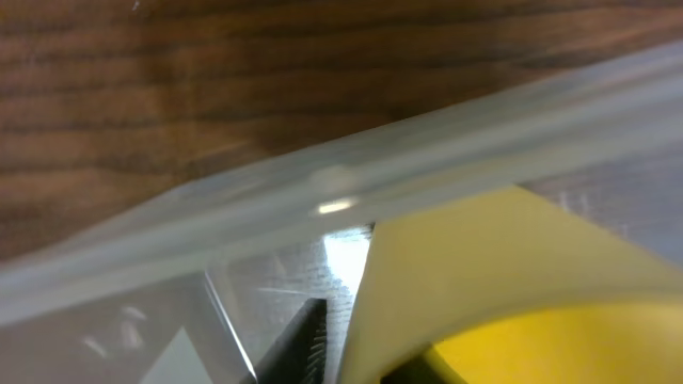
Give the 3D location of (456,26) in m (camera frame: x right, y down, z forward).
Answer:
(0.037, -0.055, 0.114)

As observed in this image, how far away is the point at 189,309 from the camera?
153 millimetres

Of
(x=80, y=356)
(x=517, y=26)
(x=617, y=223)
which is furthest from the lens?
(x=80, y=356)

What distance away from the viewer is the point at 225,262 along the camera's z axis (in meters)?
0.144

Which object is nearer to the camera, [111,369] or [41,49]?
[41,49]

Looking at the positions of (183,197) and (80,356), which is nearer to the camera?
(183,197)

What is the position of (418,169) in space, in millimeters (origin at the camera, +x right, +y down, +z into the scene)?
(27, -9, 126)

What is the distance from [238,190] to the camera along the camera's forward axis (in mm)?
134

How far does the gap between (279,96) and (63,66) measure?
77 mm

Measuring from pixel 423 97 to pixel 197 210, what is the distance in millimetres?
96

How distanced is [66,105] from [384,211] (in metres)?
0.123

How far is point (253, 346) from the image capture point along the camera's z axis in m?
0.158

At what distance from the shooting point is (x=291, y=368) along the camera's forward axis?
0.067 meters

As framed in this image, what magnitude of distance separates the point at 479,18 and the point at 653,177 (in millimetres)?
89

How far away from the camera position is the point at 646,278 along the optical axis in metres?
0.139

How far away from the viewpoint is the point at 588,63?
11.6cm

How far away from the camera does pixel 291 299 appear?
149mm
